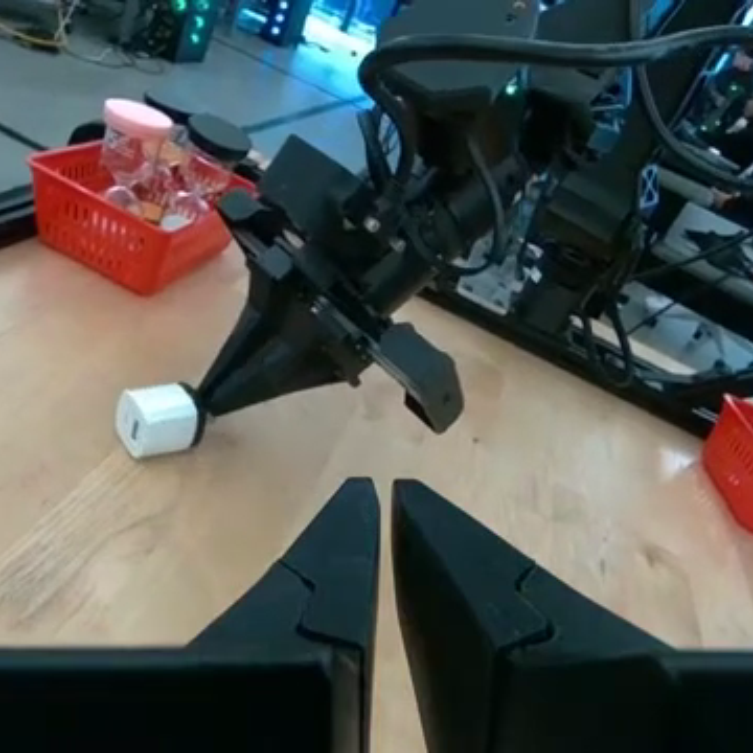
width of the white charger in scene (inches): 1.7
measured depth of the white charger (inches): 12.5
